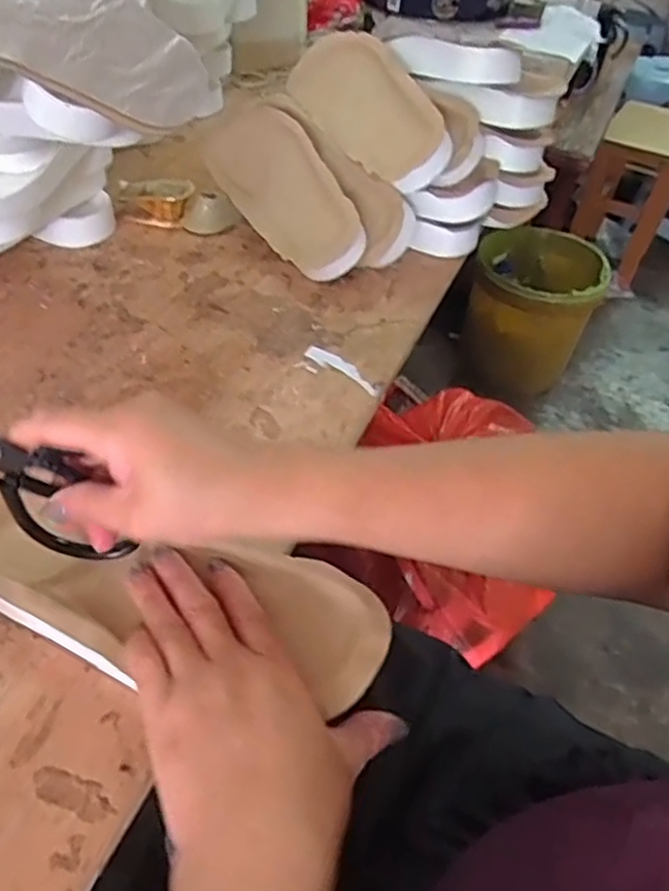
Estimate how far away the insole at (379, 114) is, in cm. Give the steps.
Edge pixels: (311, 46), (439, 174)
Real size ≈ 18.1 cm
Size in the image = √((439 − 311)² + (174 − 46)²) = 181 px
Focal length ≈ 700 px
Depth = focal length × real size / size in the image = 700 × 18.1 / 181 = 70.0 cm
